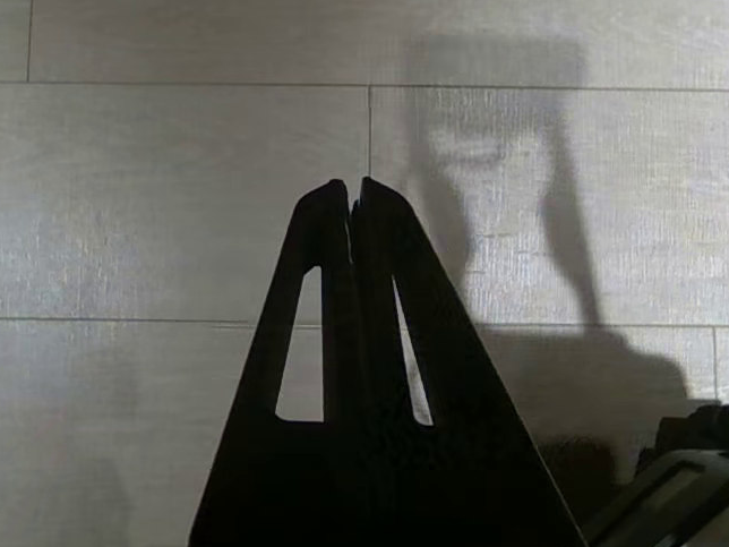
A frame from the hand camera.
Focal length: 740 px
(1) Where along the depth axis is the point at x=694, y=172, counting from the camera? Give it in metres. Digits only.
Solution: 0.629
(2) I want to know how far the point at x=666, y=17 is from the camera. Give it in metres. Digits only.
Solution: 0.628
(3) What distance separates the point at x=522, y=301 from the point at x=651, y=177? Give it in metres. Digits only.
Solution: 0.148
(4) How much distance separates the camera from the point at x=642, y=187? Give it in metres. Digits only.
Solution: 0.625
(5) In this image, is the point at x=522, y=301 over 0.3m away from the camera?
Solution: yes
